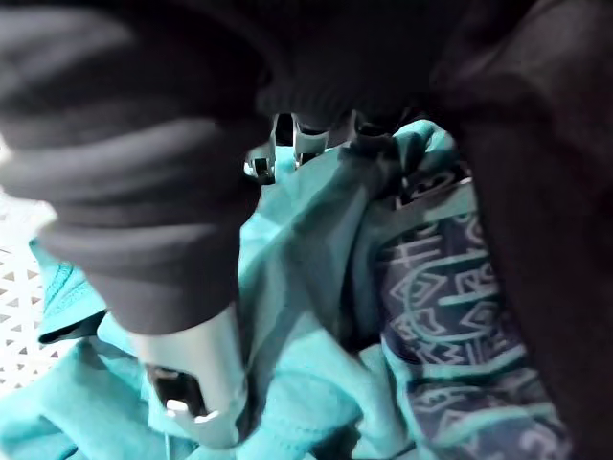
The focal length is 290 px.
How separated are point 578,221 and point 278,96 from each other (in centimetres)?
6.9

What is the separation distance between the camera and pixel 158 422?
3.49 inches

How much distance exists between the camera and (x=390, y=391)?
0.079 meters

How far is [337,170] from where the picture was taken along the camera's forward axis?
113 millimetres

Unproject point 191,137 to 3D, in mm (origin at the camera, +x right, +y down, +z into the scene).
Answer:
(-17, -16, 45)

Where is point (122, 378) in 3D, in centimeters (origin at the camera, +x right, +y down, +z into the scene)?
(-7.2, 5.7, 11.9)

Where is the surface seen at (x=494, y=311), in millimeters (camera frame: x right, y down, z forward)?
(51, 19, 76)

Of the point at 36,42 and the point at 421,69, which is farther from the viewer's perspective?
the point at 421,69

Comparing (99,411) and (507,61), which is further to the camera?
(99,411)

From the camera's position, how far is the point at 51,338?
0.411ft

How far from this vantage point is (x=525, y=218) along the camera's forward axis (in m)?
0.068

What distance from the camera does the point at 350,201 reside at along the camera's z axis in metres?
0.097

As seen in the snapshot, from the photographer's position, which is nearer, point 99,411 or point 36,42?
point 36,42

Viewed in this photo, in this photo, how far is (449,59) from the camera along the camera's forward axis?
0.065m

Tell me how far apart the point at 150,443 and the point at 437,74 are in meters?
0.146

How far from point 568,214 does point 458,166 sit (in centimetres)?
3.7

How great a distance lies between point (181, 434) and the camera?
3.44 inches

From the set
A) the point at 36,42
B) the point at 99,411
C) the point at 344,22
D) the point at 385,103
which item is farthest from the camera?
the point at 99,411

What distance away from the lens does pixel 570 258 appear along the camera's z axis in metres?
0.062

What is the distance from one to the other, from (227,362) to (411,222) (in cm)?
6.6

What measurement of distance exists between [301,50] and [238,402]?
0.081 m

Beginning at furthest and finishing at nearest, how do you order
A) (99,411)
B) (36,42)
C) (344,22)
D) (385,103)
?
(99,411) → (385,103) → (344,22) → (36,42)
